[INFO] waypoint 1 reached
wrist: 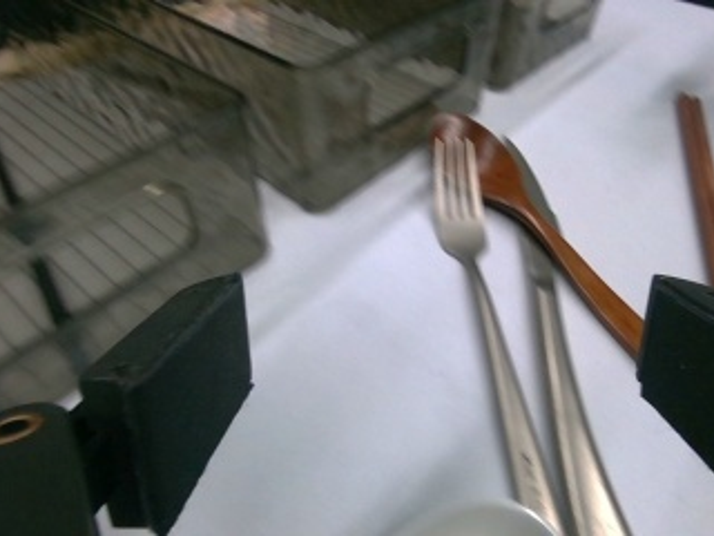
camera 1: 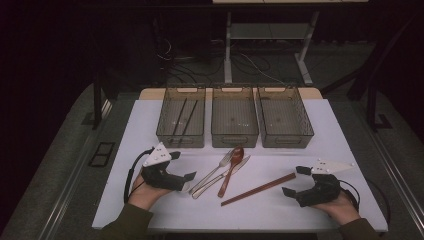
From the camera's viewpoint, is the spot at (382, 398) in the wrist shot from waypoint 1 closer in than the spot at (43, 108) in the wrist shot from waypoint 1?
Yes.
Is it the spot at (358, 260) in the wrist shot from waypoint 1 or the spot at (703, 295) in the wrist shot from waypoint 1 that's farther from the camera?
the spot at (358, 260) in the wrist shot from waypoint 1
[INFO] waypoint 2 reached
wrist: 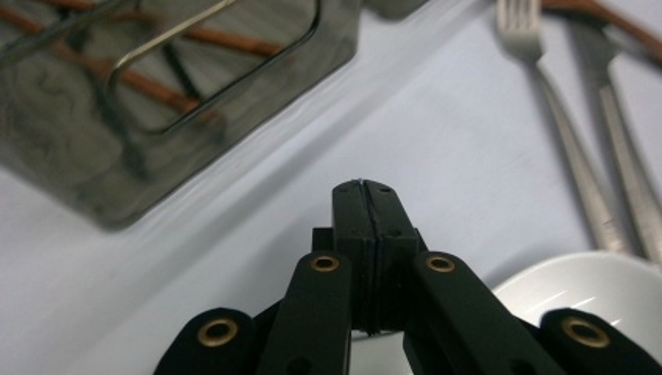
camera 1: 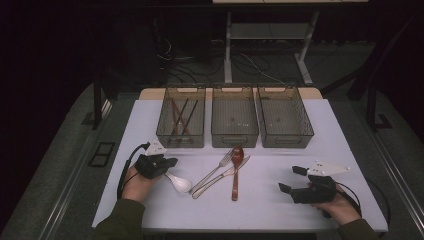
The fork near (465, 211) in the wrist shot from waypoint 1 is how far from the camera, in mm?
240 mm from the camera.
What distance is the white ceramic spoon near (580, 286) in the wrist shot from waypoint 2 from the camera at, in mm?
The white ceramic spoon near (580, 286) in the wrist shot from waypoint 2 sits about 114 mm away.
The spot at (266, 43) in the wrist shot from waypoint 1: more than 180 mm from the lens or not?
Yes.
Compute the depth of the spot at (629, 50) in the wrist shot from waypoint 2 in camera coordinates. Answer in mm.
Its depth is about 187 mm.
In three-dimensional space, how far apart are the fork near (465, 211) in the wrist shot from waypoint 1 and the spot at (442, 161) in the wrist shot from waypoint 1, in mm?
It's about 32 mm.
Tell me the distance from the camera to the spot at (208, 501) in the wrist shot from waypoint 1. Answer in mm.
Around 159 mm.
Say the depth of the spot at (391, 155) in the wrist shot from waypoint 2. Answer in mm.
Somewhere near 155 mm.
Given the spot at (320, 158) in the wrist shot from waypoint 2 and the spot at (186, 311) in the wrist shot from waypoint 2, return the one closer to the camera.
The spot at (186, 311) in the wrist shot from waypoint 2 is nearer.
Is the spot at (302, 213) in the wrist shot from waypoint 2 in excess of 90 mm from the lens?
Yes.
